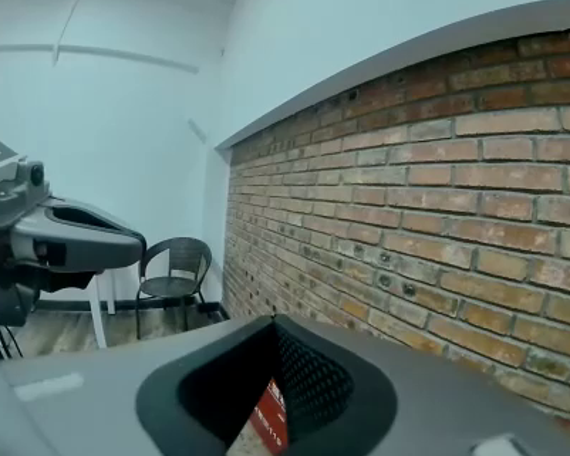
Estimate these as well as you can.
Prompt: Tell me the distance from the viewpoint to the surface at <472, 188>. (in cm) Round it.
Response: About 38 cm.

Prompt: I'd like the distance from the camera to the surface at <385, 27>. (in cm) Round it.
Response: About 36 cm.

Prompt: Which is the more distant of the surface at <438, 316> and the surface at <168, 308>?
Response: The surface at <168, 308>.

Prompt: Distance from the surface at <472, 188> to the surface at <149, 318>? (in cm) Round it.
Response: About 204 cm.

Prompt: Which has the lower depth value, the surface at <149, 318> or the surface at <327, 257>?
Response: The surface at <327, 257>.

